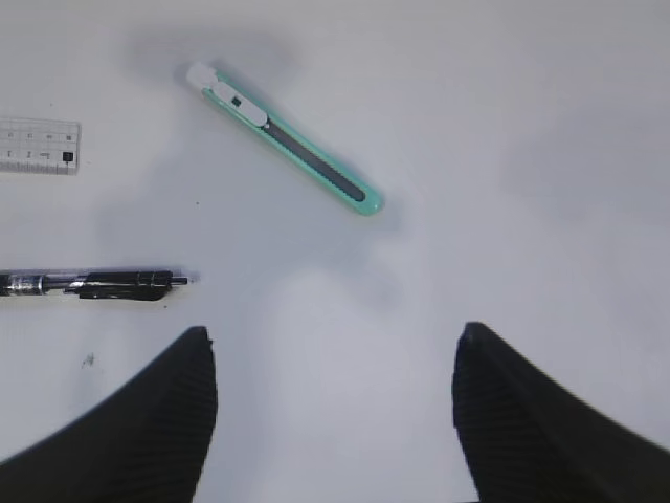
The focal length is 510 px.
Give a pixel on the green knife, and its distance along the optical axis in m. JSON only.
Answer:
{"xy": [286, 138], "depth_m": 0.284}

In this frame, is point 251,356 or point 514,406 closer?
point 514,406

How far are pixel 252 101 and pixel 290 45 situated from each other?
39 mm

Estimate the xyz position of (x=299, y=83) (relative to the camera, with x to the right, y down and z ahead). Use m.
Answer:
(-0.021, -0.085, 0.295)

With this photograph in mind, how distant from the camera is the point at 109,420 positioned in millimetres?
79

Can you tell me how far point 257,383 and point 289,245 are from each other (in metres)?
0.077

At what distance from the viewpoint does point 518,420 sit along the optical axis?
0.085 metres

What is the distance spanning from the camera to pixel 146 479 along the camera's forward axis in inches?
3.12

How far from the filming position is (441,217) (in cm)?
29.2

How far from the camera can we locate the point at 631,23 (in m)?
0.303

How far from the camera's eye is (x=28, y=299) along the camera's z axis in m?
0.282

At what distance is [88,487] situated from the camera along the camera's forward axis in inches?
2.45

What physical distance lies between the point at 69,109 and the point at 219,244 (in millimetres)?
113

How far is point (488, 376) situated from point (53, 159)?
0.274 metres

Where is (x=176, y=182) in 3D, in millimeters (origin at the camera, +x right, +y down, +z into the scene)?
(-90, -27, 289)

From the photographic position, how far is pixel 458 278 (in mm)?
290

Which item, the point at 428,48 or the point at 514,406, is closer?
the point at 514,406
